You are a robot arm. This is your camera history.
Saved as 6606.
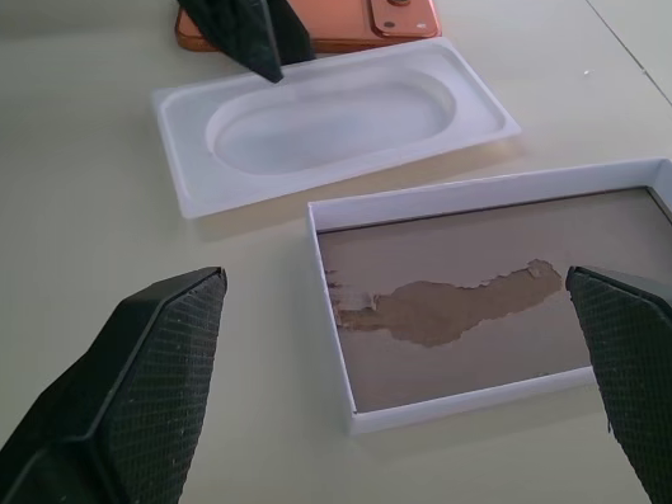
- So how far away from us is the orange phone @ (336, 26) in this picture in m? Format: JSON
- {"estimate_m": 0.306}
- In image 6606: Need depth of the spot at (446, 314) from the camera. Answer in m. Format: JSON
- {"estimate_m": 0.201}
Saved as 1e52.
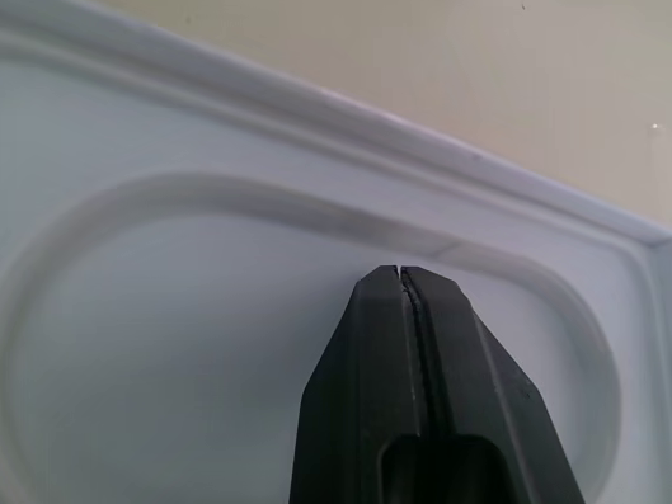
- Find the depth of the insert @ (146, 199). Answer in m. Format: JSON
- {"estimate_m": 0.088}
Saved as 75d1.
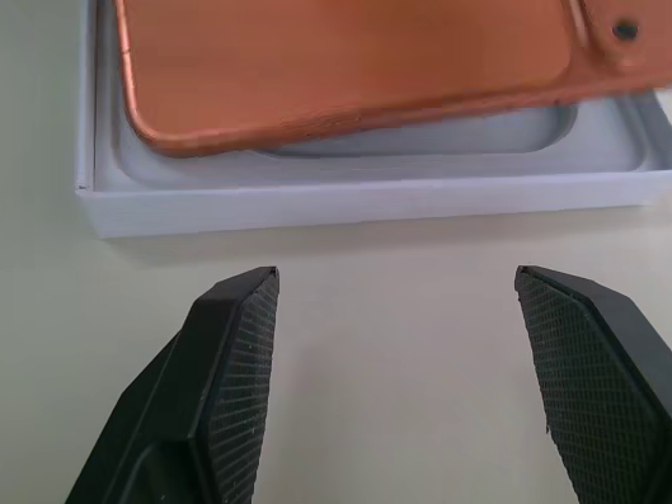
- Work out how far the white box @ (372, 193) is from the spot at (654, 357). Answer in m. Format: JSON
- {"estimate_m": 0.089}
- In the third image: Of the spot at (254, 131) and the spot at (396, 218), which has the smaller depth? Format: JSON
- {"estimate": "spot at (254, 131)"}
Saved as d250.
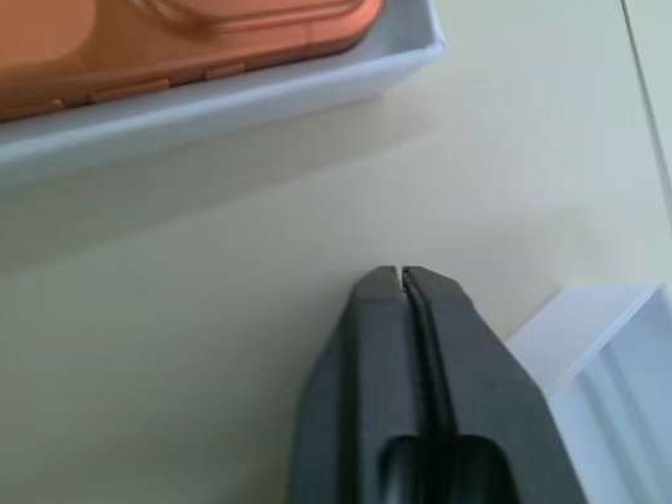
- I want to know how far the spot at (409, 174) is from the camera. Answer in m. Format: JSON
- {"estimate_m": 0.114}
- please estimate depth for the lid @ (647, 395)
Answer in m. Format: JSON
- {"estimate_m": 0.119}
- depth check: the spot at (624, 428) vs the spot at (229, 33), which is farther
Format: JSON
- {"estimate": "spot at (624, 428)"}
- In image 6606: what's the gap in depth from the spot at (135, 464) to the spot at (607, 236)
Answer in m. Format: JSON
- {"estimate_m": 0.166}
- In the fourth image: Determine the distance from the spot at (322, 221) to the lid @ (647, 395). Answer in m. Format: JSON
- {"estimate_m": 0.091}
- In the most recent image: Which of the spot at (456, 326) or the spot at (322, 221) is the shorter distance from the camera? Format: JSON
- {"estimate": "spot at (456, 326)"}
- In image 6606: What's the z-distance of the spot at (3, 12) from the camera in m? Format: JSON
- {"estimate_m": 0.321}
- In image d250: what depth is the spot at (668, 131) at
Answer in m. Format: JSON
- {"estimate_m": 0.166}
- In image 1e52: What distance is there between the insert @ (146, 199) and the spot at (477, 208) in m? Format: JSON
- {"estimate_m": 0.072}
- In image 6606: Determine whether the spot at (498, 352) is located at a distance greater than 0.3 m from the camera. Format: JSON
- {"estimate": false}
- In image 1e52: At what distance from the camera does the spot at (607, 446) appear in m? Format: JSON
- {"estimate_m": 0.123}
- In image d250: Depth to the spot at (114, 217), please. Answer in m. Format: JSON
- {"estimate_m": 0.089}
